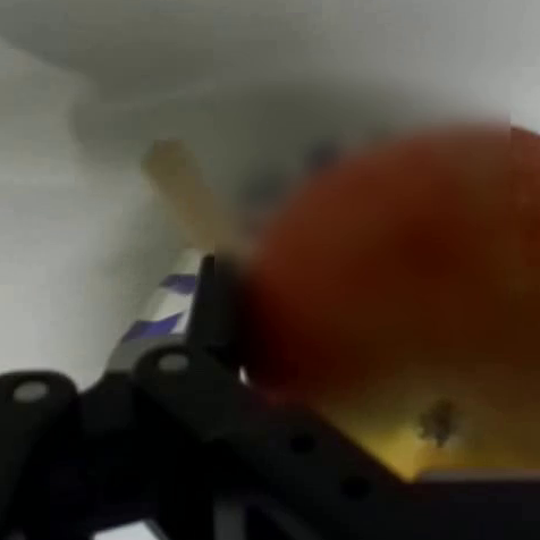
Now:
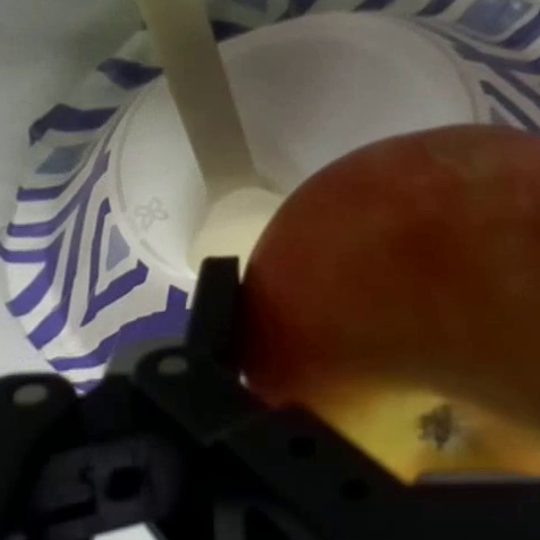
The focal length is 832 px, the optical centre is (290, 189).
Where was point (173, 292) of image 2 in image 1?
hidden
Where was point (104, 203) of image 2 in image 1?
hidden
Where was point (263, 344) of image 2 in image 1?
moved
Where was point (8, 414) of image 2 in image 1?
on the gripper
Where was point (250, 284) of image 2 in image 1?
on the gripper
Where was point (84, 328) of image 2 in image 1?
hidden
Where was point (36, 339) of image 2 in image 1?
hidden
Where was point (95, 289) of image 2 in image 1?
hidden
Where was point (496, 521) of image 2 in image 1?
on the gripper
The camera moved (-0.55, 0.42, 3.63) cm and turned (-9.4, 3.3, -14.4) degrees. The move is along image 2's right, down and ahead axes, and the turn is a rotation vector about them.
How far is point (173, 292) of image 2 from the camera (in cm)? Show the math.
In image 1: hidden, so can't triangulate
Estimated depth ≈ 24.1 cm
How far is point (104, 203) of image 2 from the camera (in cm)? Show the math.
In image 1: hidden, so can't triangulate
Estimated depth ≈ 21.3 cm
